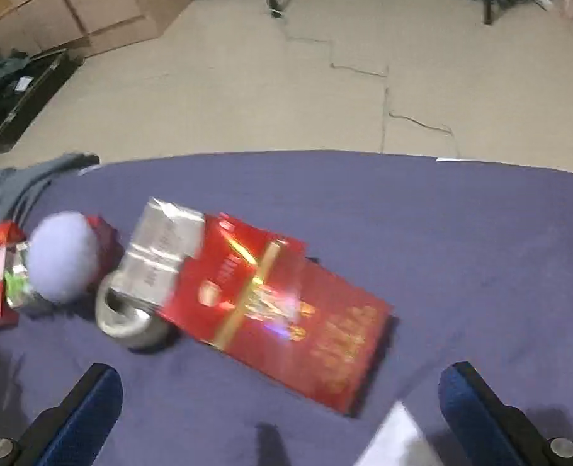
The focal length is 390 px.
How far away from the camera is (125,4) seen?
1.545 metres

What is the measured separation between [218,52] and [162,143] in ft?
1.730

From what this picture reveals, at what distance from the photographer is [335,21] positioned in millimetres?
1470

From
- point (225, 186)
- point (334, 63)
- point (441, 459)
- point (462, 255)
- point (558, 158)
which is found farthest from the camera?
point (334, 63)

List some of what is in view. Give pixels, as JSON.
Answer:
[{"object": "red carton", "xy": [274, 308]}]

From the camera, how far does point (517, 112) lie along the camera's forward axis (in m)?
1.065

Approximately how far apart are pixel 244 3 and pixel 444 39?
100.5 centimetres

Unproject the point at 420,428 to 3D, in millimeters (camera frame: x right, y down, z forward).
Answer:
(64, 91, 159)

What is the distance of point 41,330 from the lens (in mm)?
237

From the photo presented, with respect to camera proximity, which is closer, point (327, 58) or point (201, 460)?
point (201, 460)

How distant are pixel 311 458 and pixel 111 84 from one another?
69.50 inches

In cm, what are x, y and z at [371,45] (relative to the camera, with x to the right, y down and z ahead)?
(32.7, -70.6, 133.5)

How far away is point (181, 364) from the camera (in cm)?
20.2

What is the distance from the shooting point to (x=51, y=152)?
1.362 metres

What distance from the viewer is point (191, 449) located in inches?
6.88

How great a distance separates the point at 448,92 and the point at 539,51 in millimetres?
564

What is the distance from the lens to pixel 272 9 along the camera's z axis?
5.203 ft

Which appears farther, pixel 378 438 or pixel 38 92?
pixel 38 92
